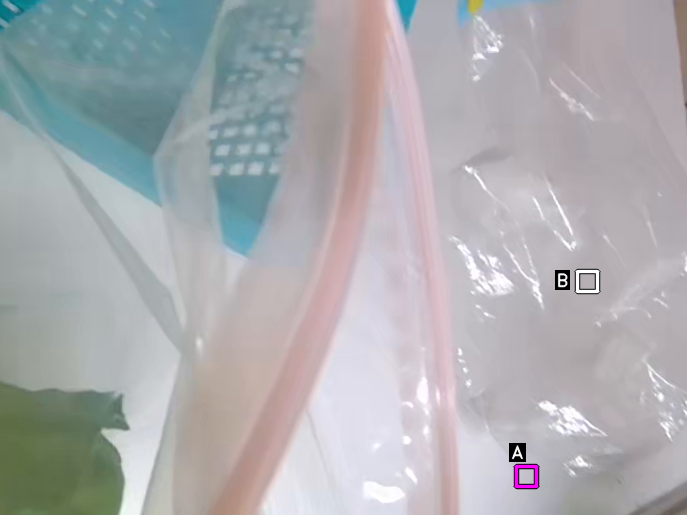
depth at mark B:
60 cm
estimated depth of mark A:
54 cm
